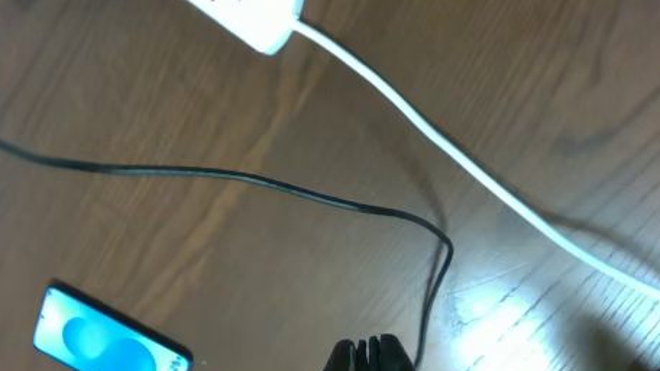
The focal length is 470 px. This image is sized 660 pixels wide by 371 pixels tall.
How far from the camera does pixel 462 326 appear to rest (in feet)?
1.28

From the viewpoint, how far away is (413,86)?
372mm

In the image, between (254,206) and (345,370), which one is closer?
(345,370)

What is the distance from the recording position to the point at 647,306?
1.172 feet

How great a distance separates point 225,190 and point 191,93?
3.43 inches

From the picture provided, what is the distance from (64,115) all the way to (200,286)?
0.20 meters

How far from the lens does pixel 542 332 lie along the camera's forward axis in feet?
1.24

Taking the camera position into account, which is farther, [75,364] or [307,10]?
[75,364]

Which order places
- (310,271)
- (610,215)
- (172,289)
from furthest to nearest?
1. (172,289)
2. (310,271)
3. (610,215)

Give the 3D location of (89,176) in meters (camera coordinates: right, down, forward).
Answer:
(-0.221, -0.008, 0.442)

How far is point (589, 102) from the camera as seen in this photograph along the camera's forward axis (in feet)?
1.14

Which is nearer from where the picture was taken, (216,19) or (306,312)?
(216,19)

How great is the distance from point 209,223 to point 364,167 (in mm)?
149

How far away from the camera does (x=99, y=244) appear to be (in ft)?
1.47

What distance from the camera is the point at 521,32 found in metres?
0.35

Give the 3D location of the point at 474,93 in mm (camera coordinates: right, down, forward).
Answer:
(112, -71, 364)

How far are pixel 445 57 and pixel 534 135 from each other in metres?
0.09

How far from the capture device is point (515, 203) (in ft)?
1.17

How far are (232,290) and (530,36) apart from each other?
326mm

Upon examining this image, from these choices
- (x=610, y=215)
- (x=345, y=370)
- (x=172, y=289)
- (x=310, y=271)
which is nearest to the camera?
(x=345, y=370)

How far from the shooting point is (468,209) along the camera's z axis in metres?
0.38

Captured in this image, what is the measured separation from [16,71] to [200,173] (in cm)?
19.5

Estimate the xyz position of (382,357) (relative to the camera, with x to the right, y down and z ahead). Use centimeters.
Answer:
(1.0, 3.1, 8.4)
